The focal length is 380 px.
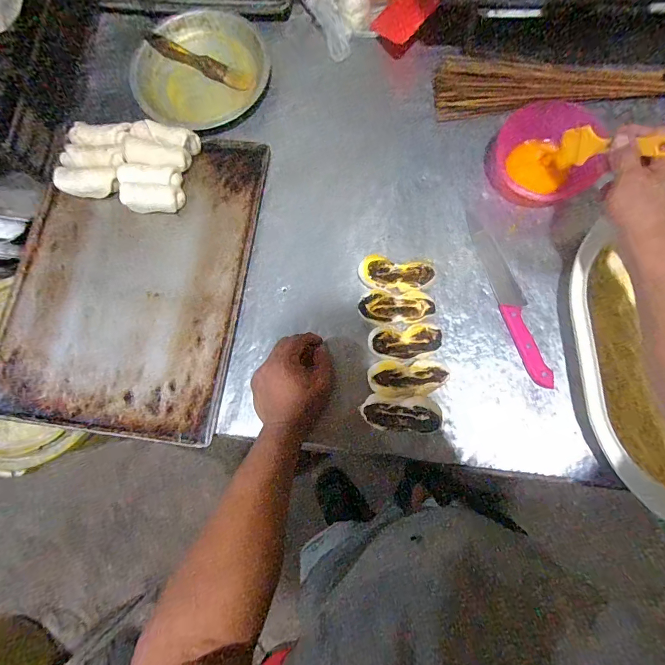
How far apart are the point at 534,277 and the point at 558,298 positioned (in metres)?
0.042

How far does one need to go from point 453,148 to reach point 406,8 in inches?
9.61

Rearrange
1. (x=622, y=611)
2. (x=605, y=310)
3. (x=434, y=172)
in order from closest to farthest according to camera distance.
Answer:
(x=622, y=611), (x=605, y=310), (x=434, y=172)

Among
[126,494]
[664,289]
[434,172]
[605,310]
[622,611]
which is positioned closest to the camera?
[622,611]

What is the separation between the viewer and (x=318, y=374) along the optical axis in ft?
1.562

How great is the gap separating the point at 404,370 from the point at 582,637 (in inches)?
11.47

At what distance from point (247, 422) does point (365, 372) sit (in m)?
0.172

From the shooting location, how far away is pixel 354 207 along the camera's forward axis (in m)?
0.563

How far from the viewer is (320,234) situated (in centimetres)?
56.5

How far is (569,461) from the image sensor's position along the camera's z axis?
468 millimetres

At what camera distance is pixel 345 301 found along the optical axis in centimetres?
54.1

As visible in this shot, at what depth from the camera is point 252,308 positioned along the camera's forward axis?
538 mm

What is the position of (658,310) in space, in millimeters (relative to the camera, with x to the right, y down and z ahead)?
(303, -20, 348)

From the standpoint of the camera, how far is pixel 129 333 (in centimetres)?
53.0

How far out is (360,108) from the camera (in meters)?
0.599

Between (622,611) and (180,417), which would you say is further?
(180,417)

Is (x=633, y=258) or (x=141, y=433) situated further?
(x=141, y=433)

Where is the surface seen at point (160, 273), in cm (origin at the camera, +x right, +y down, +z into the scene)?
(-24.7, -8.5, 54.9)

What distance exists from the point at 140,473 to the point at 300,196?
1216 millimetres

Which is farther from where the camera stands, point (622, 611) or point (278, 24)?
point (278, 24)

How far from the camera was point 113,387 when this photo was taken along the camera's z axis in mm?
518

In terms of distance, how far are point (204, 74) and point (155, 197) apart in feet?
0.757

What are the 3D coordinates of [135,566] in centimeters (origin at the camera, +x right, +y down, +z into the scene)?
(-70.6, 83.6, 136.1)
